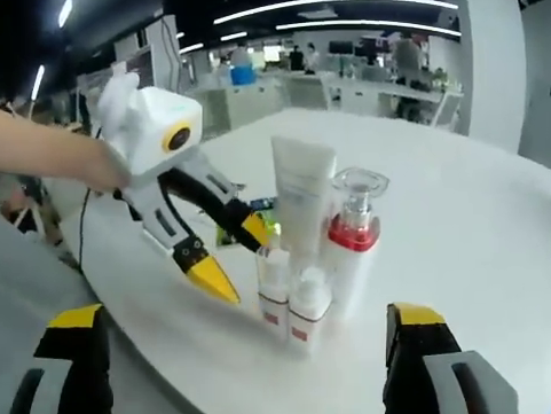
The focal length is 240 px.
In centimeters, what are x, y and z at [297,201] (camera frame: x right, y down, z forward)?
(1.8, -0.5, 19.7)

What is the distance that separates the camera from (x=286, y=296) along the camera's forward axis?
0.177m

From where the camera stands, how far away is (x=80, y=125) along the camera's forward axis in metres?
1.076

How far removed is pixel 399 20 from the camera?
10.444 feet

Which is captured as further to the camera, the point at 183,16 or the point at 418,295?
the point at 183,16

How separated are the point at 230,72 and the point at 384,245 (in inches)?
128.64

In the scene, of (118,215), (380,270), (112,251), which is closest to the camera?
(380,270)

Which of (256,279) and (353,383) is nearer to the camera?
(353,383)

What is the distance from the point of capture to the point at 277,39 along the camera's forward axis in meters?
4.227

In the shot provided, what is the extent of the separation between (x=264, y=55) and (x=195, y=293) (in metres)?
5.302

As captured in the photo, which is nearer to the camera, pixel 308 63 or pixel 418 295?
pixel 418 295

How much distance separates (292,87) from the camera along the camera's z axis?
6.897 ft

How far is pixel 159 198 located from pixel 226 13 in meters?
5.282

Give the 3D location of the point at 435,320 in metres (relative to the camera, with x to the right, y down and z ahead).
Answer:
(0.069, 0.047, 0.077)

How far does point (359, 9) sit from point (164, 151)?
520.9 cm

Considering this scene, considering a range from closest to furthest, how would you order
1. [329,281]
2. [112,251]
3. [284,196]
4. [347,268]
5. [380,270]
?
[329,281]
[347,268]
[284,196]
[380,270]
[112,251]

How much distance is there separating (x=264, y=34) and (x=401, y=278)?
211.32 inches

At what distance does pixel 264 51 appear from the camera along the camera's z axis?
14.349 feet

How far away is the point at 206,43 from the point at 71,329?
5499 millimetres

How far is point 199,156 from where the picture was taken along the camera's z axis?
0.223m

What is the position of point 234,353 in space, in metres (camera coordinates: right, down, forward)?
(-0.039, 0.153, 0.217)

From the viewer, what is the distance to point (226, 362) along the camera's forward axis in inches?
8.18

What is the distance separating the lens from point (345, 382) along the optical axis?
18.2cm
